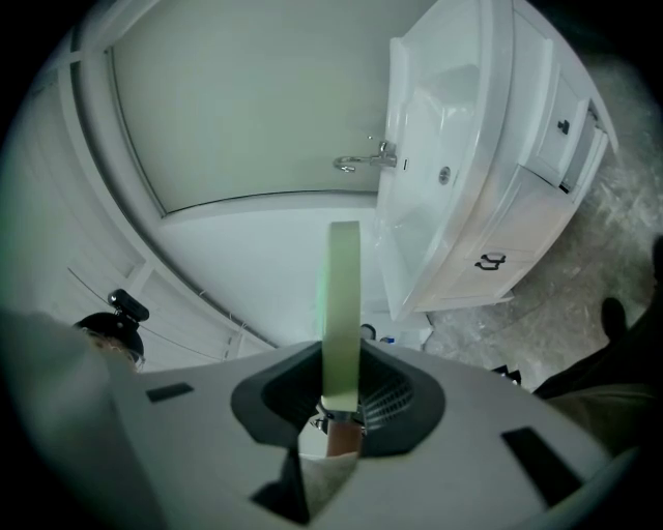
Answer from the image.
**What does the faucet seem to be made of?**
It seems to be made of shiny, chrome-like metal.

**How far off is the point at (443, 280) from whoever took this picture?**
45.5 cm

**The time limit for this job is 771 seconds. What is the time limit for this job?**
771 seconds

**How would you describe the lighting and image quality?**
Dim, greenish and slightly soft, with dark fisheye corners

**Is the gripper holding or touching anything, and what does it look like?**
A long, flat, pale green strip extends from between the gripper's dark jaws, though it's unclear whether it is a held object or part of the gripper.

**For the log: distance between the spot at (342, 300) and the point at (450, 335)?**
169.5 cm

